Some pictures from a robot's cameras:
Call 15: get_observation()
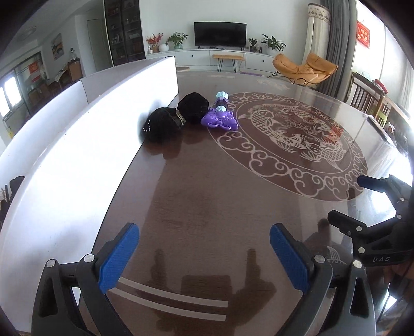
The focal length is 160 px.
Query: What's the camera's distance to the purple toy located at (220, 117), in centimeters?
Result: 23.8 centimeters
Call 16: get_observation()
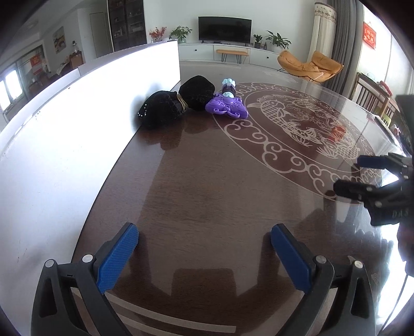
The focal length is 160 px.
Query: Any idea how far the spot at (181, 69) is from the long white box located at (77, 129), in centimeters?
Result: 42.2 centimeters
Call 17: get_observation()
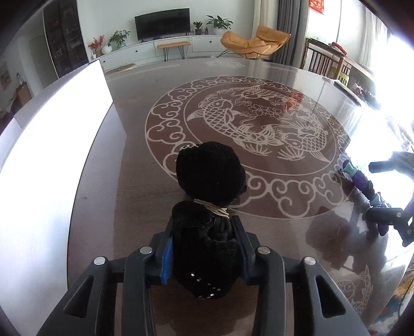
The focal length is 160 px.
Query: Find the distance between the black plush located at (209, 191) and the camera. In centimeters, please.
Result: 11.1 centimeters
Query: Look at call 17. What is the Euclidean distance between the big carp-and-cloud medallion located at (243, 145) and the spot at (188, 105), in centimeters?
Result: 11.4 centimeters
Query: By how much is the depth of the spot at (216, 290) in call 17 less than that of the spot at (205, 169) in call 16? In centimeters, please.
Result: 7.9 centimeters
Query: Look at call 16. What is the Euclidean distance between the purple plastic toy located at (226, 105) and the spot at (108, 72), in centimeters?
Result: 15.4 centimeters
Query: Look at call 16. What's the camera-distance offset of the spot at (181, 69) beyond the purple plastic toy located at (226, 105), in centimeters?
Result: 19.8 centimeters
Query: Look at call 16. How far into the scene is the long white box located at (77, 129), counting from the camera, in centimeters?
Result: 9.6 centimeters
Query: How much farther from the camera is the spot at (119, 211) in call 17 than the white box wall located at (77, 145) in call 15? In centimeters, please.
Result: 3.2 centimeters
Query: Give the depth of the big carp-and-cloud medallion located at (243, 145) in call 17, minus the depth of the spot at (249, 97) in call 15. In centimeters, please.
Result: -16.0 centimeters
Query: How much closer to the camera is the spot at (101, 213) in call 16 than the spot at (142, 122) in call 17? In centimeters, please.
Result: 8.7 centimeters
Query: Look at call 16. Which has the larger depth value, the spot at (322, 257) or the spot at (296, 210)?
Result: the spot at (296, 210)
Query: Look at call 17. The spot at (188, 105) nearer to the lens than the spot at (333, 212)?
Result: no
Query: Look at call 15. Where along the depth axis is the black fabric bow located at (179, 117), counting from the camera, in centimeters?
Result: 22.9 centimeters
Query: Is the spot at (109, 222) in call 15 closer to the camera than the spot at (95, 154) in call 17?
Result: yes
